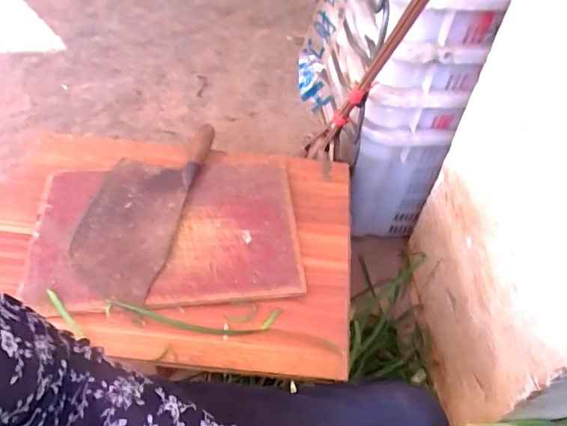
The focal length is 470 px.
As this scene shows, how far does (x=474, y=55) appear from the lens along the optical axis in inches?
29.12

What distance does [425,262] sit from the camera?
906 mm

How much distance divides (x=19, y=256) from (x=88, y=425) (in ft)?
1.500

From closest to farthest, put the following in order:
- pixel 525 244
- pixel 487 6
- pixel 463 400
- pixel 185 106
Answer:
pixel 525 244, pixel 487 6, pixel 463 400, pixel 185 106

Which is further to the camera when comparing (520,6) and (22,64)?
(22,64)

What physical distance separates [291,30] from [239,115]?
1.153 m

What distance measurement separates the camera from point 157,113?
1.491 m

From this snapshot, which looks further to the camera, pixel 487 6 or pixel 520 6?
pixel 487 6

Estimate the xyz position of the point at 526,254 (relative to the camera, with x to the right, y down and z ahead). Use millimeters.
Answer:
(316, 54, 611)

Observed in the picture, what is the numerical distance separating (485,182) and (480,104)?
127 millimetres

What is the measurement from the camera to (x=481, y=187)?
72.1 centimetres

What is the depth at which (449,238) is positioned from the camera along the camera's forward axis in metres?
0.839

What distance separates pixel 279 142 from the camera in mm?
1480

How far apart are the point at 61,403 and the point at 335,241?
50.5 centimetres

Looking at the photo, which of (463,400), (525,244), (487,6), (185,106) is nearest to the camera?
(525,244)

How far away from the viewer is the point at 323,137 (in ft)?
2.935

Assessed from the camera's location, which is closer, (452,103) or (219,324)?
(219,324)

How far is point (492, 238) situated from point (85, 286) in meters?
0.573

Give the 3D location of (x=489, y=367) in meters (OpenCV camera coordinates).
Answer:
(0.303, 0.227, 0.692)

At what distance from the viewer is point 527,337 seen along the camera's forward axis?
60.6 centimetres

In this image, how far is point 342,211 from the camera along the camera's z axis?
0.796 meters

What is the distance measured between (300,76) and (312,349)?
520mm

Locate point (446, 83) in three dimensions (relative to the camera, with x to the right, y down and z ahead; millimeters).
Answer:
(274, -218, 794)
